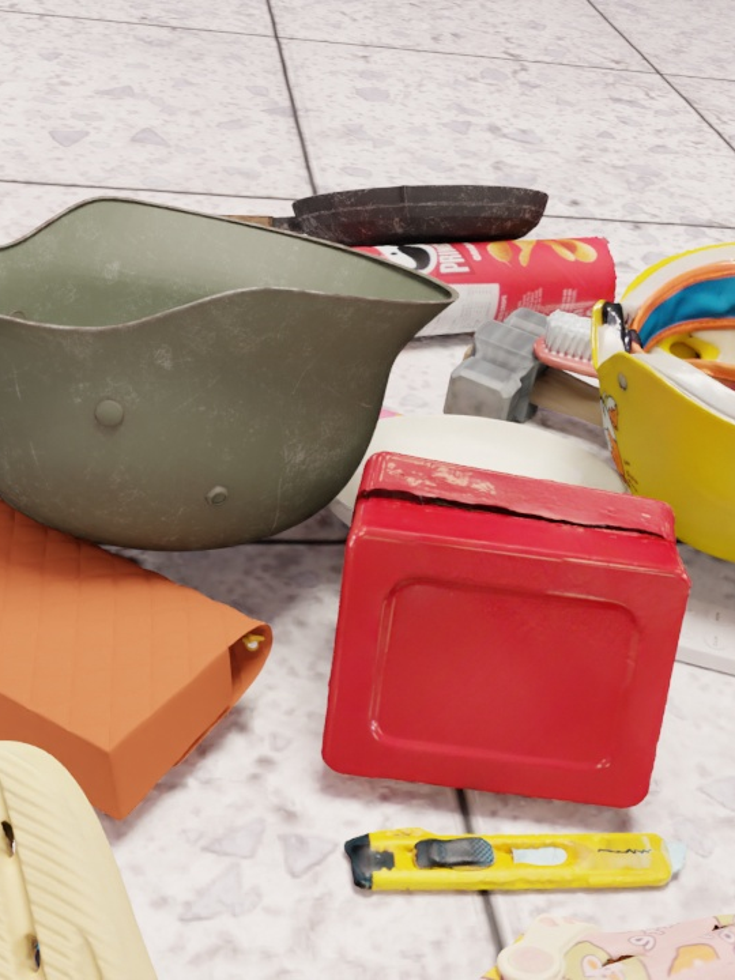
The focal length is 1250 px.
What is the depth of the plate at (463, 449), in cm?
72.6
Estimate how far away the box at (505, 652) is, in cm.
58.3
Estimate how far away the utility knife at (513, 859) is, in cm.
55.0
